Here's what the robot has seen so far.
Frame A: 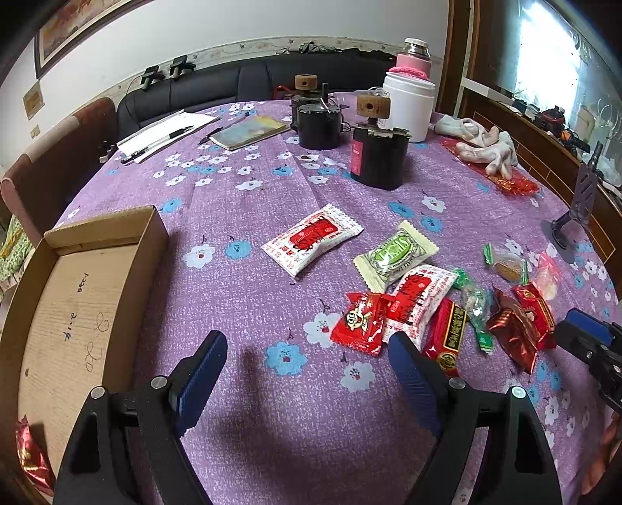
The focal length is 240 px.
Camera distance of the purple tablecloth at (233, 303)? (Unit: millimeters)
150
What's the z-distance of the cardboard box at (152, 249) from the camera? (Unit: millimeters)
153
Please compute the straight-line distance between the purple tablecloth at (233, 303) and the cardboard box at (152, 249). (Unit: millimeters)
79
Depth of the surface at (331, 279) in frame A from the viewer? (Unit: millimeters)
161
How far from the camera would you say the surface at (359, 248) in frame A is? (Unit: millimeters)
177
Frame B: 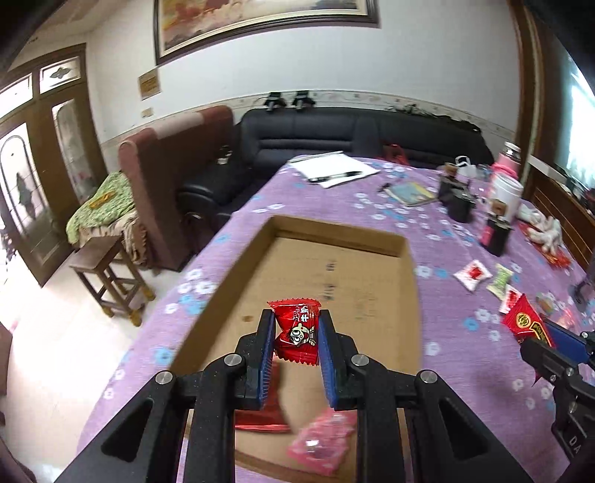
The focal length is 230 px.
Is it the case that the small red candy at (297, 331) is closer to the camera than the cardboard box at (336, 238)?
yes
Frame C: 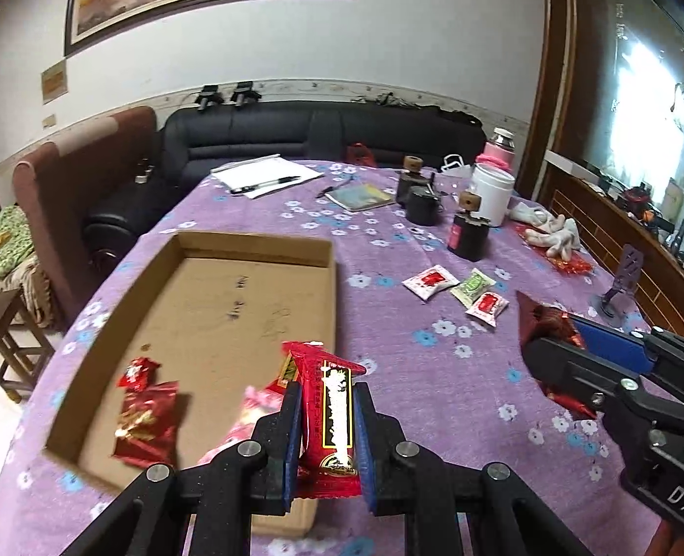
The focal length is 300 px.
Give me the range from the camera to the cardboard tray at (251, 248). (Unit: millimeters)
352
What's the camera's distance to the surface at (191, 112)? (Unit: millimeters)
1292
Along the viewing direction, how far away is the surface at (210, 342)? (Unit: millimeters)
254
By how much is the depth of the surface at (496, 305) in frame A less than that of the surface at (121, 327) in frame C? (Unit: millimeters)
108
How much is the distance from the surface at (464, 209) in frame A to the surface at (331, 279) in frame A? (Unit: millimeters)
177
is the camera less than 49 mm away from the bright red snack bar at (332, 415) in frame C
no
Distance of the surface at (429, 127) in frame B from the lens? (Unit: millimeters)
1107
